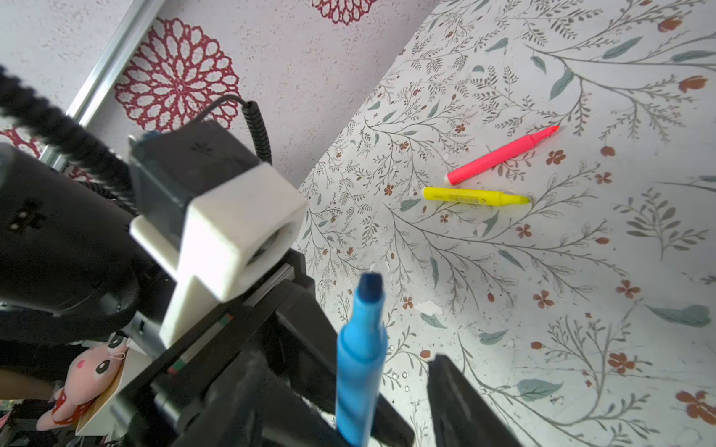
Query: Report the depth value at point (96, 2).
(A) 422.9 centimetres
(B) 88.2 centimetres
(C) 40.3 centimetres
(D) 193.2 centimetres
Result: C
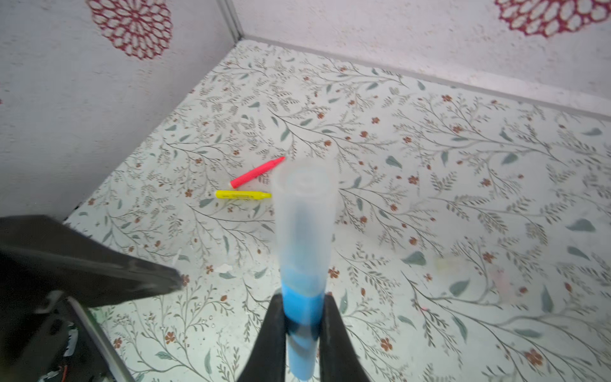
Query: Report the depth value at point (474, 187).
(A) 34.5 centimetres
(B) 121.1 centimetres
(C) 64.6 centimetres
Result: A
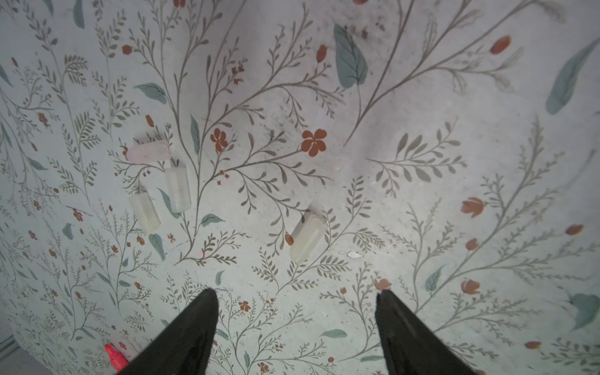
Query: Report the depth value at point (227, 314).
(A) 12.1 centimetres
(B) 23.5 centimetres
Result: B
